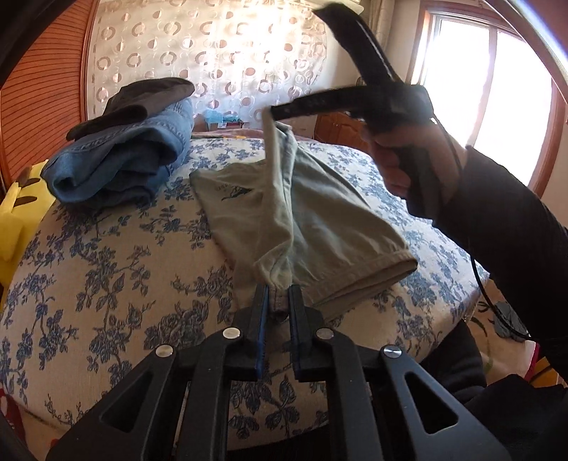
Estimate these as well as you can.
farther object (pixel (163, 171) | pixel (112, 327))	pixel (163, 171)
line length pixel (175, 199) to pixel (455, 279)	36.7 cm
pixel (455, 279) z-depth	21.6 cm
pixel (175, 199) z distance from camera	23.6 cm
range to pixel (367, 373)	6.2 cm
